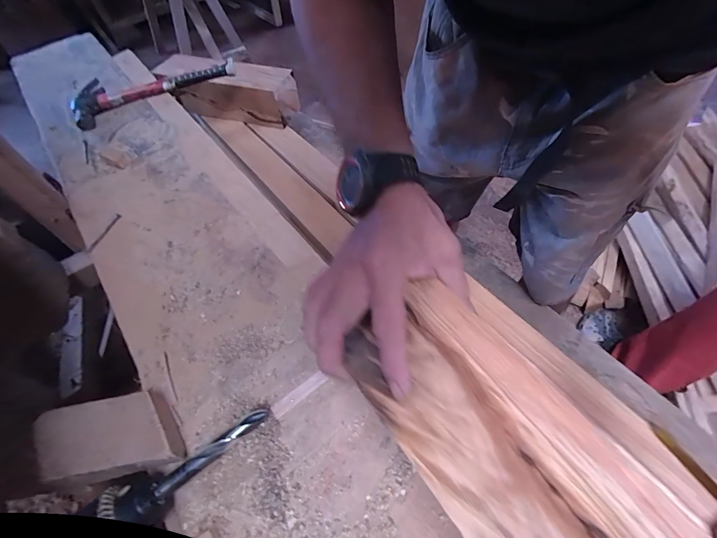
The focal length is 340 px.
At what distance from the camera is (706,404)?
2.646 ft

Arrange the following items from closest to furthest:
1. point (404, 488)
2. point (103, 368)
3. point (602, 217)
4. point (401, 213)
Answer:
1. point (401, 213)
2. point (404, 488)
3. point (602, 217)
4. point (103, 368)

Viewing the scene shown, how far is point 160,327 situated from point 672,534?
1.582 ft

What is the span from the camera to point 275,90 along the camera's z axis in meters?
0.79

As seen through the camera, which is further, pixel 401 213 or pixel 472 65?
pixel 472 65

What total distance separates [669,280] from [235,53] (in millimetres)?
1956

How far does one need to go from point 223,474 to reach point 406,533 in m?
0.18

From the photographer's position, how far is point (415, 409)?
23.6cm

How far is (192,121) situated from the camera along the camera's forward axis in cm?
65.5

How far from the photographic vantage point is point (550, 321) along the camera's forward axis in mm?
632

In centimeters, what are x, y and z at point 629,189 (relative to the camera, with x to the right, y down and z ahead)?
(33.1, -9.7, 41.6)

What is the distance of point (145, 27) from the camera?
2.15 metres

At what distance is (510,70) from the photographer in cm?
41.5

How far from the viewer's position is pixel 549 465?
0.20m

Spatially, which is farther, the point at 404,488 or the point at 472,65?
the point at 472,65

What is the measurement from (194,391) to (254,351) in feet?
0.24

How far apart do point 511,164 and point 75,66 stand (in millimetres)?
953

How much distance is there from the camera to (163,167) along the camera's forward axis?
0.58 meters

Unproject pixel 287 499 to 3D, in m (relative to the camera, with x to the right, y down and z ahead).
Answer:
(-0.067, 0.215, 0.318)

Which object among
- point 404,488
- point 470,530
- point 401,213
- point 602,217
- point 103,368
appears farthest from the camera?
point 103,368

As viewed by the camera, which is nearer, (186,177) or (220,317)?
(220,317)

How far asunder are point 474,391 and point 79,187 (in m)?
0.67

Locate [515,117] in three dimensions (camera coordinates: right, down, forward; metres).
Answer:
(0.203, -0.196, 0.440)
